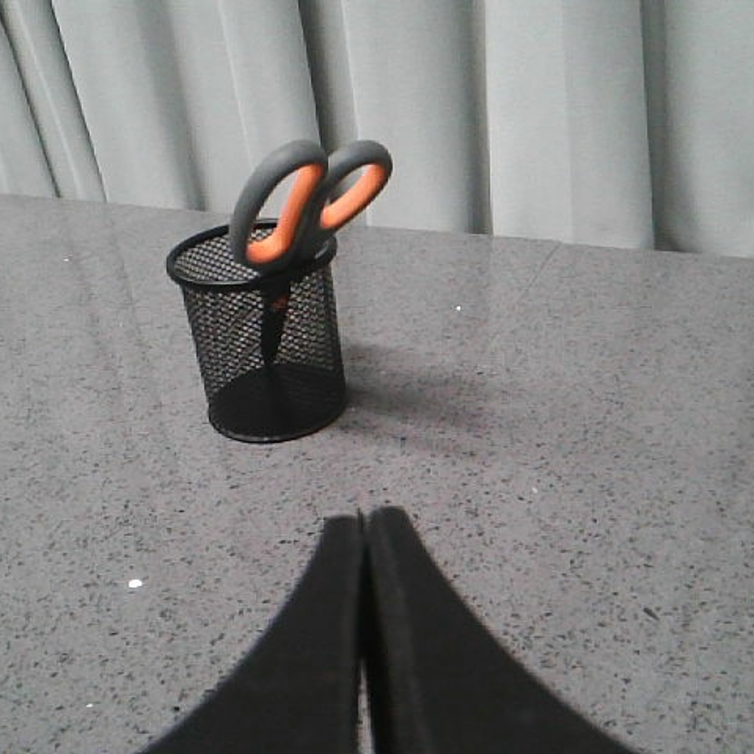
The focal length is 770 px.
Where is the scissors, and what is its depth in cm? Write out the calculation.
Pixel: (311, 215)
Edges: (236, 260), (358, 141)
Size in the image = sqrt((358 - 236)^2 + (260 - 141)^2) = 170 px
Actual size: about 7.7 cm
Depth = focal length * actual size / size in the image = 770 * 7.7 / 170 = 34.9 cm
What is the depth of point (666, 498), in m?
0.350
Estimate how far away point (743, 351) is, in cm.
45.3
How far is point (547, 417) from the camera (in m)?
0.413
